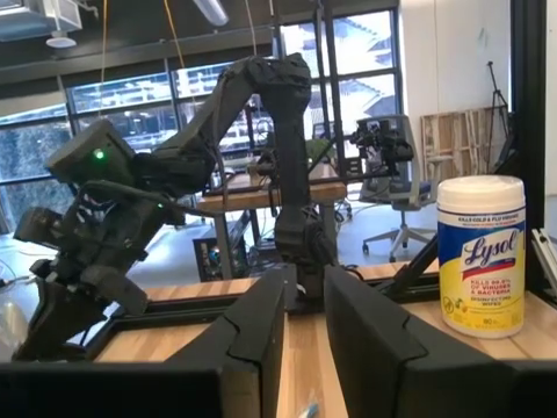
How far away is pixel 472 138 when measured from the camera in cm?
480.3

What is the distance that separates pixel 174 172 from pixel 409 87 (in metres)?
4.83

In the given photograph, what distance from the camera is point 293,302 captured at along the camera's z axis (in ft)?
2.15

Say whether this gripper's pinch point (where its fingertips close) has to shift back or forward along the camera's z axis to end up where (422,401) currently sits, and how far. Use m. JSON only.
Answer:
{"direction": "back", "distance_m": 0.057}

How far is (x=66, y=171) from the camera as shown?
1.169ft

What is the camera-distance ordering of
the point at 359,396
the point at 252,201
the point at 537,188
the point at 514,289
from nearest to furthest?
1. the point at 359,396
2. the point at 514,289
3. the point at 537,188
4. the point at 252,201

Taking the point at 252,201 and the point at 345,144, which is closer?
the point at 252,201

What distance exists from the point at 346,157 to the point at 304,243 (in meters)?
1.50

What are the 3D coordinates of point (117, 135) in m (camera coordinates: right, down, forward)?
(-0.172, -0.079, 0.399)

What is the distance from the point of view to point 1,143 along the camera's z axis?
15.451 feet

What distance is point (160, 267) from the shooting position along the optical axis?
11.630 ft

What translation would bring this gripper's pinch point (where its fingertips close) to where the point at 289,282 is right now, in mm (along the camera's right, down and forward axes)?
(11, 113, 568)

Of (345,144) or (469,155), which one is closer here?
(345,144)

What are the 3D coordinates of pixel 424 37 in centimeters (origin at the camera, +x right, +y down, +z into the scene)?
(175.6, -206.5, 454.9)

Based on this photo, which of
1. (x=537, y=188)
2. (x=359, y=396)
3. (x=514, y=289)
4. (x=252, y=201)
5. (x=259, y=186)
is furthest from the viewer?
(x=259, y=186)

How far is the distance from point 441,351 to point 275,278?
1.89 inches

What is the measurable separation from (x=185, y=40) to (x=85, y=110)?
1.53 metres

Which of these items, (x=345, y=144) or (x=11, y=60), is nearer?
(x=345, y=144)

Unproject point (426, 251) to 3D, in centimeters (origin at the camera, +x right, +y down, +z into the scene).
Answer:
(24.5, 7.0, 62.4)

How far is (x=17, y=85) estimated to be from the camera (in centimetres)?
456.7

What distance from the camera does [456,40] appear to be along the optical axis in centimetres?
455.1

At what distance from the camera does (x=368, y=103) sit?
469.1 cm

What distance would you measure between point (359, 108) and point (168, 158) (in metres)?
4.57

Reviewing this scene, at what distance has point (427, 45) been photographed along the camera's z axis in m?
4.57

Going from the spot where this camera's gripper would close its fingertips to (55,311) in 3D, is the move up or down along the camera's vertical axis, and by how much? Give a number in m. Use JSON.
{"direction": "down", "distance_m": 0.075}

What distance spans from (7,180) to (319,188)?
4728 millimetres

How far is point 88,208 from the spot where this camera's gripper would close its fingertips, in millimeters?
324
